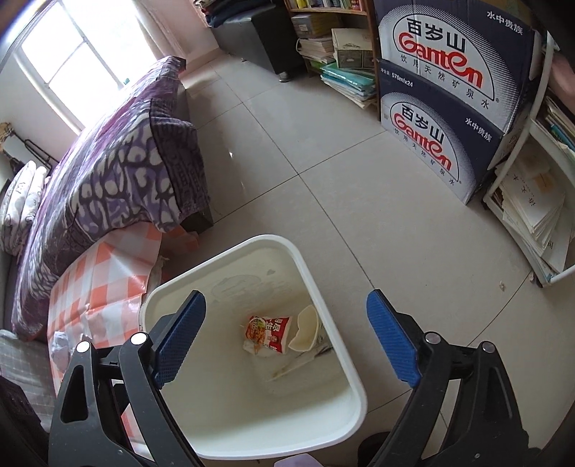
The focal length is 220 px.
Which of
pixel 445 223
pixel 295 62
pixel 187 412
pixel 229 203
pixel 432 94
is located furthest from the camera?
pixel 295 62

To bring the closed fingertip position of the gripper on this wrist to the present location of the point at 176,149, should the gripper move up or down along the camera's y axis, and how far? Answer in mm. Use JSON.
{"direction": "up", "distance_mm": 213}

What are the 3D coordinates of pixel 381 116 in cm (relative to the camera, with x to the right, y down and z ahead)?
(29.1, -36.4, 57.1)

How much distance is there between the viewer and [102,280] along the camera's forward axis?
0.302m

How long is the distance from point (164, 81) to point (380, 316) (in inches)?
33.84

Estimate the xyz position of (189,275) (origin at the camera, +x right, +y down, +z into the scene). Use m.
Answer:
(-0.115, 0.048, 0.239)

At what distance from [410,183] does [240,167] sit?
1.696 feet

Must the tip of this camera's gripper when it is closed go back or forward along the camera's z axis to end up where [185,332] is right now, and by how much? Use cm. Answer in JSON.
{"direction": "back", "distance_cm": 4.5}

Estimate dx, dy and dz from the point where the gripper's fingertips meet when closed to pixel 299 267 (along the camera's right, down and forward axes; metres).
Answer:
(0.010, -0.006, 0.076)

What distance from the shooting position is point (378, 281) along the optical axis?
0.429 metres

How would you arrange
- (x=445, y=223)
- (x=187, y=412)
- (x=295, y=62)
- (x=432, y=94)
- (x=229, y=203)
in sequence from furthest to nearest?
(x=295, y=62) > (x=229, y=203) > (x=445, y=223) > (x=432, y=94) > (x=187, y=412)

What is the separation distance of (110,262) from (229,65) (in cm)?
170.4

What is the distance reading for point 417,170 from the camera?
505mm

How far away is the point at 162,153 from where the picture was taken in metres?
0.371

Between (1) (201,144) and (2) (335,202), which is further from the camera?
(1) (201,144)

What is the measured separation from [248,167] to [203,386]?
2.008 feet

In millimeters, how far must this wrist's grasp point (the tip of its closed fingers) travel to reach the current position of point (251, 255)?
123

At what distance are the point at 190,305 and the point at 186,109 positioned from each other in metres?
1.303

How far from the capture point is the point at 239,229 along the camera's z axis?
58.2cm

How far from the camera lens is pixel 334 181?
22.17 inches

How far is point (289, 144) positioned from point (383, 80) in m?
0.361

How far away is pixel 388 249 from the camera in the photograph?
45.0 centimetres

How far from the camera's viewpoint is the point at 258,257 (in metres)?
0.252

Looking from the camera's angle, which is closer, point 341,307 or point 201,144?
point 341,307

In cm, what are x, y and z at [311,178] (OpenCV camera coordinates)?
(6.5, -15.3, 58.9)

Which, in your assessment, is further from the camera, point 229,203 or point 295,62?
point 295,62

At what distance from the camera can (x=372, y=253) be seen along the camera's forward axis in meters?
0.458
